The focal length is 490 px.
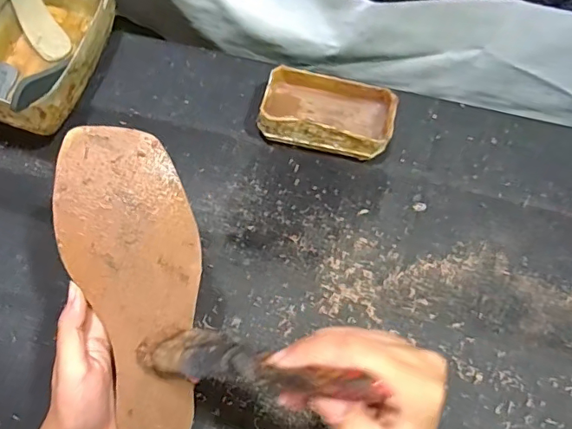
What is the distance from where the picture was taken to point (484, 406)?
0.447 meters

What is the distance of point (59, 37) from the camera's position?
0.529 metres

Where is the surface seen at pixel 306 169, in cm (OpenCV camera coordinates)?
(1.8, -4.6, 52.3)

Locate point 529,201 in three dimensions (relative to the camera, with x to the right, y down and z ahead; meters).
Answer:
(0.231, -0.011, 0.530)

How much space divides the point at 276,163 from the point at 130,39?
8.57 inches

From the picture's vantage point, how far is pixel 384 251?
20.24 inches

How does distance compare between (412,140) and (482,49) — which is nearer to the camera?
(412,140)

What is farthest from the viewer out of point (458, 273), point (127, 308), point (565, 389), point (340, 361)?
point (458, 273)

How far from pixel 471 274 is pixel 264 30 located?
0.431 metres

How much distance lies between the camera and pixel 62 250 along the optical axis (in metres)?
0.292

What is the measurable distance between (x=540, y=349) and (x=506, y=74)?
1.528ft

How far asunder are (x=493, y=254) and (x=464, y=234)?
0.035 meters

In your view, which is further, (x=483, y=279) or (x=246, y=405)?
(x=483, y=279)

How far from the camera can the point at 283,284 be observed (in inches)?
18.41

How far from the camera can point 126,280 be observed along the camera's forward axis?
308 millimetres

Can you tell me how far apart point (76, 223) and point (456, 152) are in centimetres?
38.9

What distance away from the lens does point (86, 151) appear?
0.298 meters

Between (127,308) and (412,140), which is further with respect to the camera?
(412,140)

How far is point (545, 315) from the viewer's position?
51.3 centimetres

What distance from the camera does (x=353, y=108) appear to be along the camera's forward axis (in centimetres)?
53.6

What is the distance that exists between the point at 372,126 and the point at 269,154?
0.107 metres

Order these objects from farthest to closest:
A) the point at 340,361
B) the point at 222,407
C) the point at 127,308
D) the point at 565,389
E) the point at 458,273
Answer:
the point at 458,273 → the point at 565,389 → the point at 222,407 → the point at 127,308 → the point at 340,361

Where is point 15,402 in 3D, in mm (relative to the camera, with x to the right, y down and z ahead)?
(-239, 167, 395)
